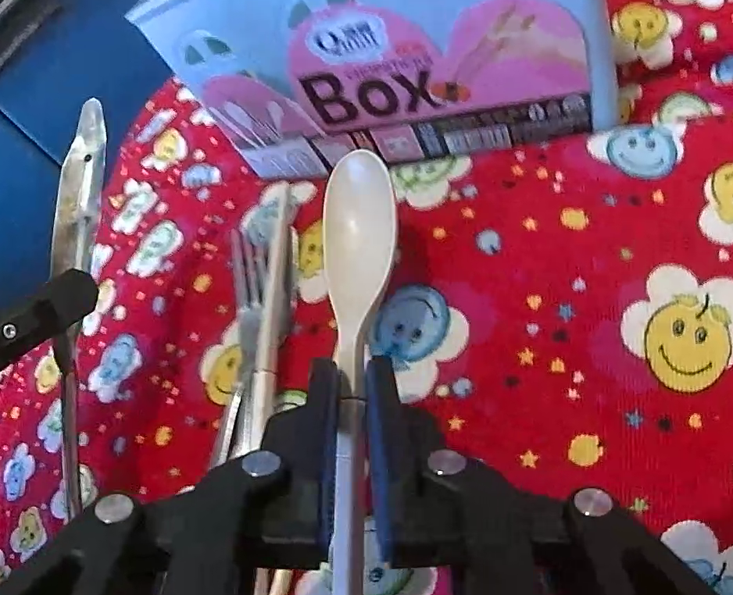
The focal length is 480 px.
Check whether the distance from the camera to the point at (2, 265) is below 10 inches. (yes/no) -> No
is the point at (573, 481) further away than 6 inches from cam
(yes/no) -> No
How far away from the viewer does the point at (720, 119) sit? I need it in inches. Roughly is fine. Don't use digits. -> Five inches
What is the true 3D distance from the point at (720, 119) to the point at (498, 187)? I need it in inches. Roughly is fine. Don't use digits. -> Four inches
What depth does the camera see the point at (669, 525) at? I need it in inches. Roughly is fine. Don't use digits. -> Four inches
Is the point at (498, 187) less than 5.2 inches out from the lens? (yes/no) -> No
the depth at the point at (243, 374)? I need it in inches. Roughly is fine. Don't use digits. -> Seven inches
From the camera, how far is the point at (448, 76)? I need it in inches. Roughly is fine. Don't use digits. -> Six inches
